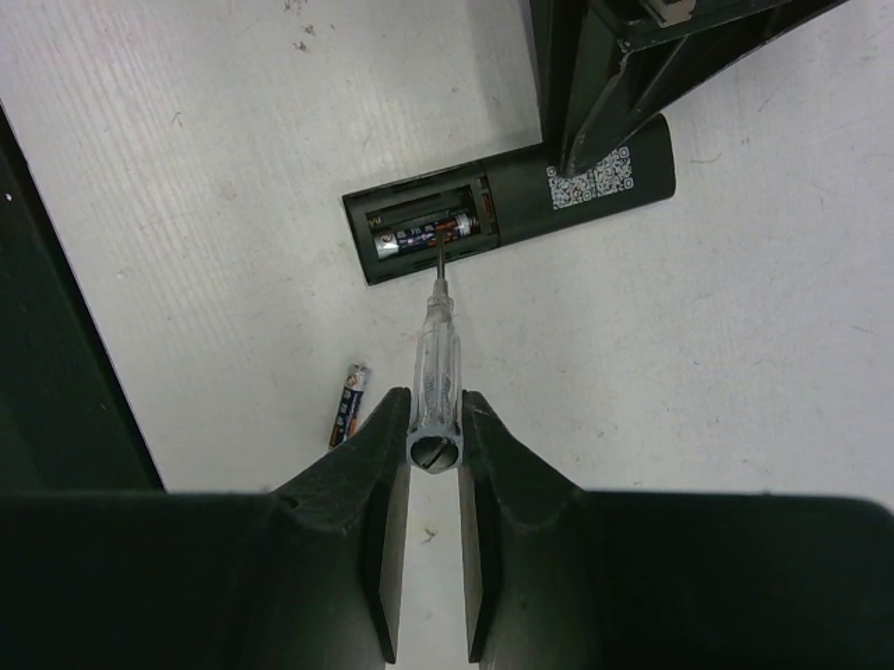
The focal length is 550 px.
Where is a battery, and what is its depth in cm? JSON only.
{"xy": [398, 243], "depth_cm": 23.6}
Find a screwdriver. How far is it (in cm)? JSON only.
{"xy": [436, 411], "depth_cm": 12.3}
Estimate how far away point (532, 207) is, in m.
0.242
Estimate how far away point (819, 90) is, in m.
0.279
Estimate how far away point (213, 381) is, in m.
0.240
